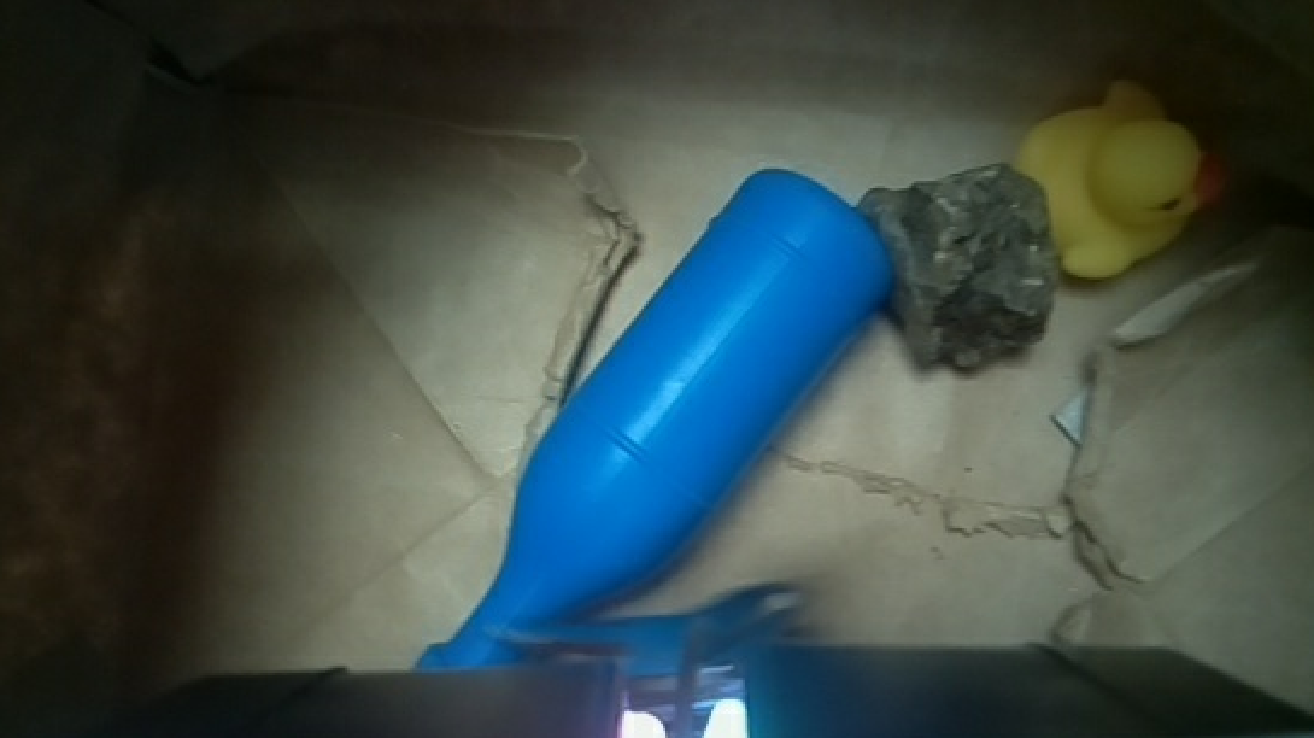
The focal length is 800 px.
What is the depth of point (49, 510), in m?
0.149
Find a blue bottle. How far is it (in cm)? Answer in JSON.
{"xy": [693, 389], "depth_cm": 13.1}
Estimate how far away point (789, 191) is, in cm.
13.4
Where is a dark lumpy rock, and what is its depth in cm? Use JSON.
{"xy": [975, 264], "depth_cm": 13.2}
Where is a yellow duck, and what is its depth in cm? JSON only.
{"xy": [1119, 179], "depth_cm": 13.1}
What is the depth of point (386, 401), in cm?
15.9
